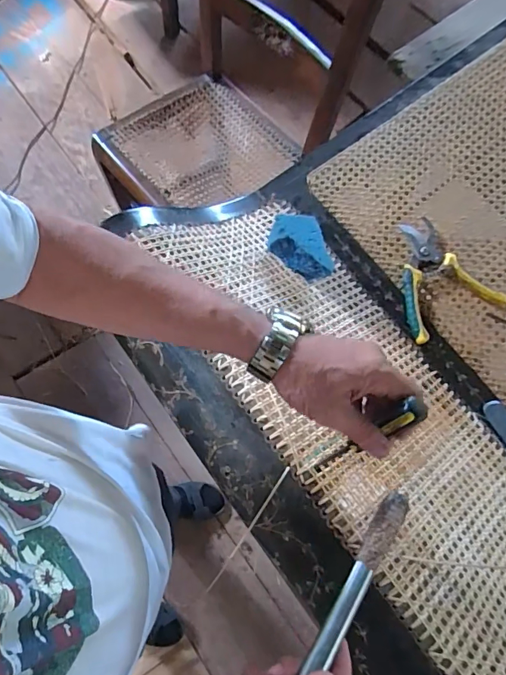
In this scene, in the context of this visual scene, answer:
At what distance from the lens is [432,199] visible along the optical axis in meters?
0.74

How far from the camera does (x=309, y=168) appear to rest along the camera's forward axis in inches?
30.18

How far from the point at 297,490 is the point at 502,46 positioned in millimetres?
814

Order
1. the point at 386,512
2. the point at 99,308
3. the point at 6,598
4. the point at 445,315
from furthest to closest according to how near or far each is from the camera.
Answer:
1. the point at 445,315
2. the point at 386,512
3. the point at 99,308
4. the point at 6,598

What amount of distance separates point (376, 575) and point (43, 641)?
0.34 meters

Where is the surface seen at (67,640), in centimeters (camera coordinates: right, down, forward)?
(-11.2, 18.5, 21.7)

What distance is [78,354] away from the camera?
1413mm

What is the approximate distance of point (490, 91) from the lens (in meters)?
0.82

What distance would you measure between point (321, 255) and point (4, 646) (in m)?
0.55

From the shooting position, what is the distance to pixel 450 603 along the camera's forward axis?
17.01 inches

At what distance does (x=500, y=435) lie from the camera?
0.61 meters

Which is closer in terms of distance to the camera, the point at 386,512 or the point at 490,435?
the point at 386,512

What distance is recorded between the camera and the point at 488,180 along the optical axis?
0.76m

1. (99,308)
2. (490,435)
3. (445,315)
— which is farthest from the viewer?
(445,315)

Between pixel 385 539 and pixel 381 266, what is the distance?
0.45m

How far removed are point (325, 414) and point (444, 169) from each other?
57.4 centimetres

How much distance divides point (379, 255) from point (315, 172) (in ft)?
0.57

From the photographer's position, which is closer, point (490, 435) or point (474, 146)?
point (490, 435)

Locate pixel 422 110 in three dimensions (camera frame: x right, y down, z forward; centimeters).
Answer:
(26.3, -34.4, 80.6)

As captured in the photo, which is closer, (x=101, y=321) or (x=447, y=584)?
(x=101, y=321)

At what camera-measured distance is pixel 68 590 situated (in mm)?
232

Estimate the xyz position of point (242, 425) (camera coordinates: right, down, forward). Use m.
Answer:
(-0.013, 0.106, 0.476)

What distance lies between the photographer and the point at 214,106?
128.3cm
